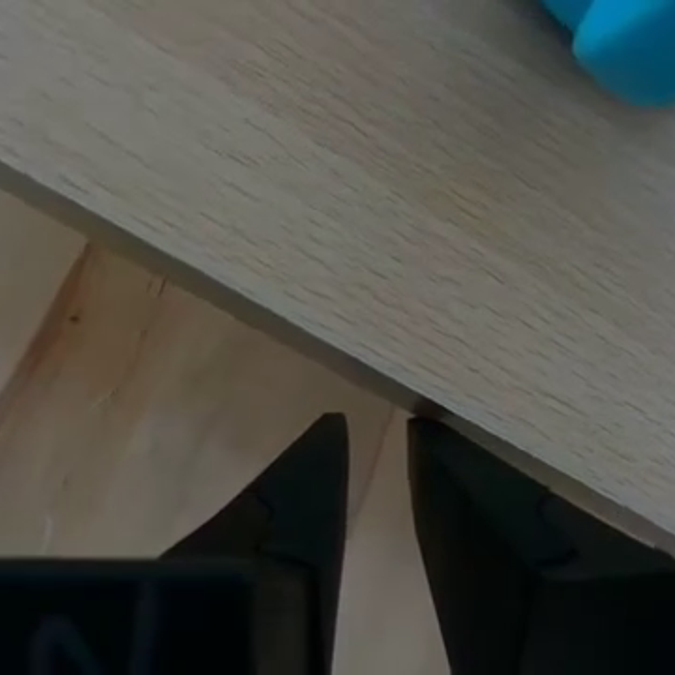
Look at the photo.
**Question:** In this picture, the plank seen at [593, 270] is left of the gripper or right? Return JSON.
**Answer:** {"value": "right"}

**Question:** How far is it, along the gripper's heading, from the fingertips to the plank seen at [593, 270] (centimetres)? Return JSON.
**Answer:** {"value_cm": 2.2}

